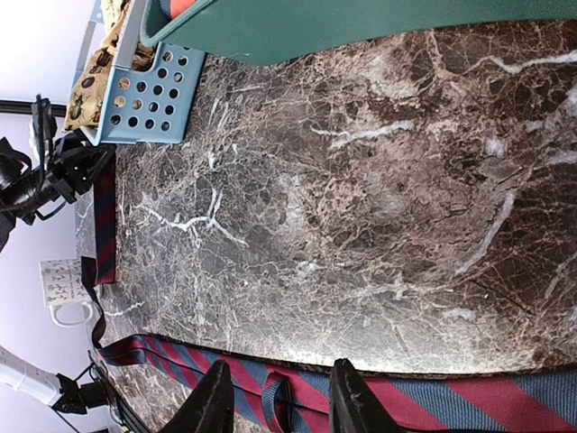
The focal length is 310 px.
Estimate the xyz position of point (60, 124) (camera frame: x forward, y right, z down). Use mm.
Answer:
(747, -665, -282)

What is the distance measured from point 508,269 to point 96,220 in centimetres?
48.0

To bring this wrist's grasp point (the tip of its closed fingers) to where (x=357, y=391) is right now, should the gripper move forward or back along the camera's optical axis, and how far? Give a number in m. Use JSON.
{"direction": "back", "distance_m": 0.022}

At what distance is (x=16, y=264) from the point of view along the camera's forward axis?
62.3cm

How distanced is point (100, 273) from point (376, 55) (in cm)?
46.9

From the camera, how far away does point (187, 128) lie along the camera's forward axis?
0.876 ft

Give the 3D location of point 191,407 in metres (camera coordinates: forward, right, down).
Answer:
(0.064, -0.022, 0.047)

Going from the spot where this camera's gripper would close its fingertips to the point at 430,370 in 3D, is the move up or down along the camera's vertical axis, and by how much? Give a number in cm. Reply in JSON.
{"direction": "down", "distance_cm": 2.0}

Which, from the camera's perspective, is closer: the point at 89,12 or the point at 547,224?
the point at 547,224

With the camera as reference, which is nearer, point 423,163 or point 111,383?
point 423,163

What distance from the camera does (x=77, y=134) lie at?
0.368m

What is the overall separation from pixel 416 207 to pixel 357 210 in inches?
1.22

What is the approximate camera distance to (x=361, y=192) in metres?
0.150

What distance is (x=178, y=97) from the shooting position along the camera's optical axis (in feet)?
0.803

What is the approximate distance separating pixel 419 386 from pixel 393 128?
0.124m

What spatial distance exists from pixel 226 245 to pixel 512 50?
0.700 feet

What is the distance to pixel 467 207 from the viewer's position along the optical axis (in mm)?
113

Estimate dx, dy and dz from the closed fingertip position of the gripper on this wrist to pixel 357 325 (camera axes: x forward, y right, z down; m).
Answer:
(0.058, 0.040, 0.004)

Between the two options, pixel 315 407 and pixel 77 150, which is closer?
pixel 315 407

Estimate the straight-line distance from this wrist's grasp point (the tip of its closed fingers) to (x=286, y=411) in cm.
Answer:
11.4

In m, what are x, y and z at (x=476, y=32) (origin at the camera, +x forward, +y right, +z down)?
(0.102, 0.088, -0.083)

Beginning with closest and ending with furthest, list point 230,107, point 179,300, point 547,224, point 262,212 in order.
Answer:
point 547,224, point 262,212, point 230,107, point 179,300

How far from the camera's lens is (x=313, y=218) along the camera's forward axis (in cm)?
17.1

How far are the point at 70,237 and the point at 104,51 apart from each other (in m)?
0.678

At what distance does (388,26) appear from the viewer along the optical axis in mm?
118

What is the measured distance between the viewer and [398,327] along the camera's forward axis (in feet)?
0.443

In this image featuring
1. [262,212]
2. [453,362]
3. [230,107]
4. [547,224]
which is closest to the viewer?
[547,224]
